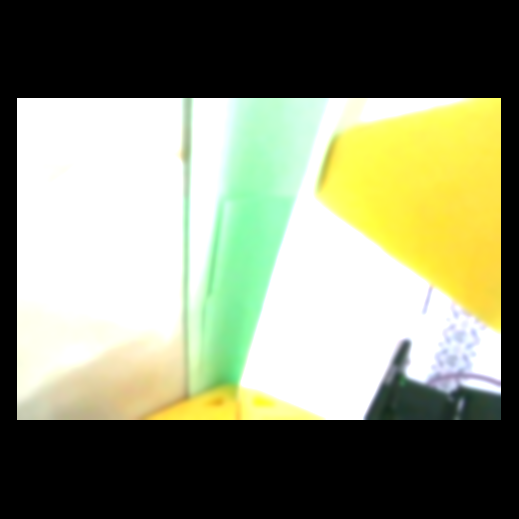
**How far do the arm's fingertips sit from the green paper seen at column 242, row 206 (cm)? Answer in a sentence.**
From the fingertips, the distance to the green paper seen at column 242, row 206 comes to 5.6cm.

